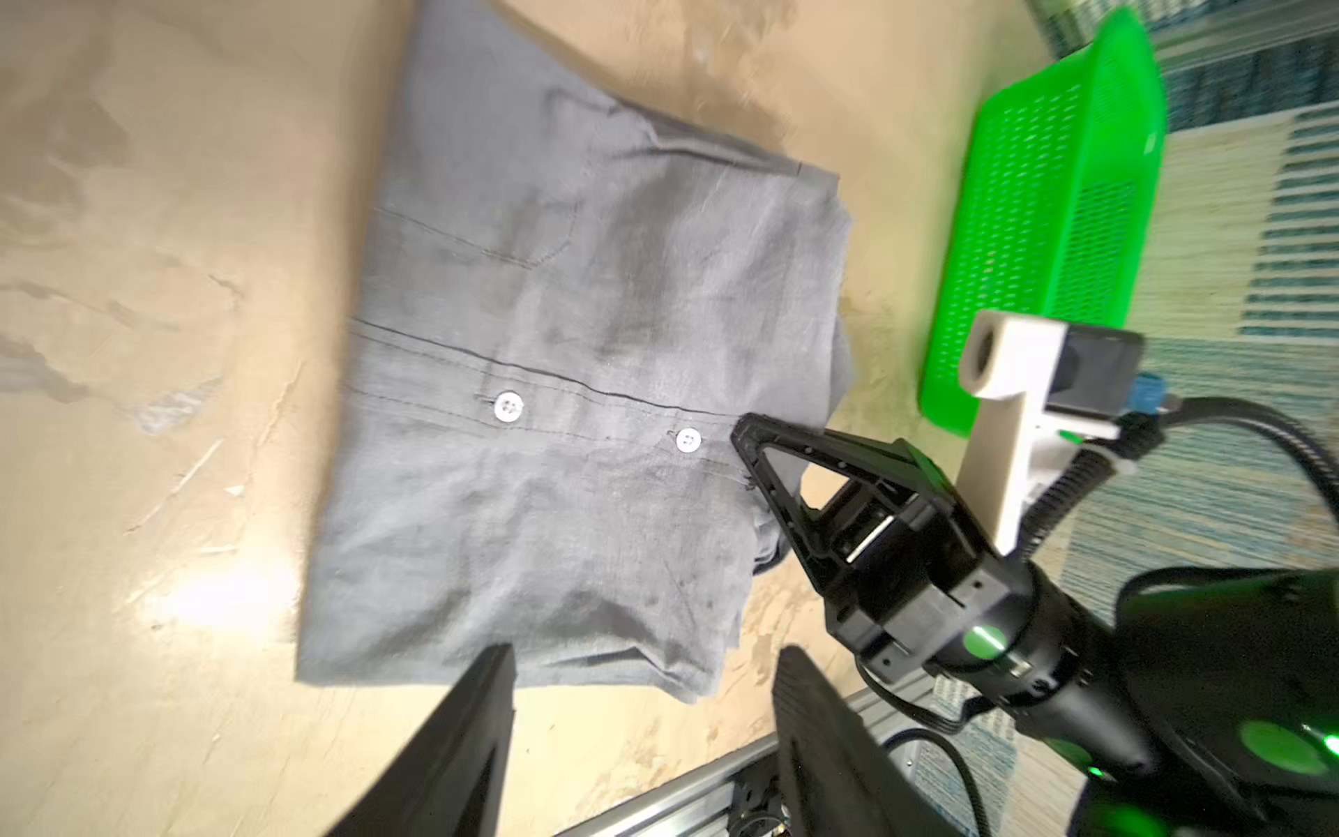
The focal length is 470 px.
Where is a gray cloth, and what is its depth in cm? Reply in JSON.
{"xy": [602, 266], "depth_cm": 19.8}
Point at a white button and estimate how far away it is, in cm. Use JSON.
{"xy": [509, 405], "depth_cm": 18.9}
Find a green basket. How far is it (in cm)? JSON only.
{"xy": [1067, 141], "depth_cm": 37.6}
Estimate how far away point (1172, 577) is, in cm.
17.5
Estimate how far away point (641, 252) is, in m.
0.201
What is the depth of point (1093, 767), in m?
0.195
